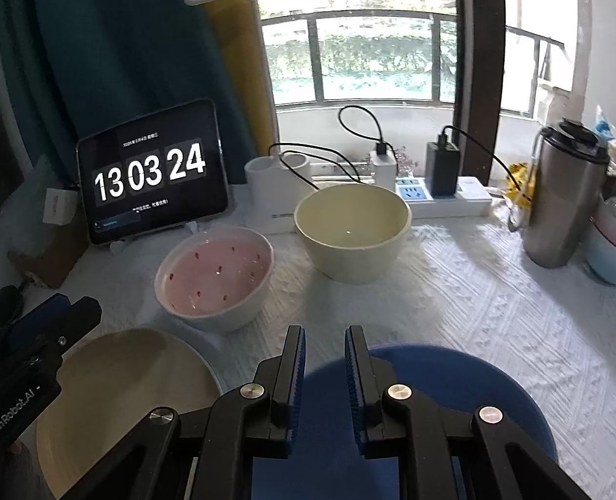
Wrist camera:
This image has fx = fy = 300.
Find the distance between the power strip near 451,208 and the camera. I need it in m. Just the number.
0.369
Find the distance between the steel flask near 567,190 and the camera. I need it in m. Just the number.
0.217
Find the distance between the larger cream bowl near 353,229 and the camera. I need it in m. Just the number.
0.351
Find the distance between the cream plate near 134,400 and the camera. I need it in m. Just the number.
0.215
Find the distance between the pink bowl near 216,273 and the camera. I need it in m. Just the number.
0.326
Find the distance between the tablet clock near 153,176 and the camera. I need it in m. Just the number.
0.394
Please tell me the depth of the spot at 529,249 as seen from the camera. I need it in m. Just the number.
0.296
